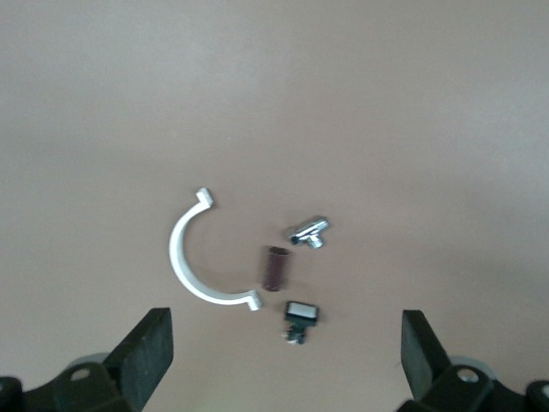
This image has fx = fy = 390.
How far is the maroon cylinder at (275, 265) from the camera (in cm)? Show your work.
Actual size ≈ 6.3 cm
Opposite edges: (271, 290), (279, 248)
Size in the image = √((279 - 271)² + (290 - 248)²) = 43 px
Distance from the camera = focal length · actual size / size in the image = 390 · 6.3 / 43 = 57.1 cm
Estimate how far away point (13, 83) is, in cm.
56.6
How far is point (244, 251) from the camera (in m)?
0.60
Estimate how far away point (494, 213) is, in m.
0.57
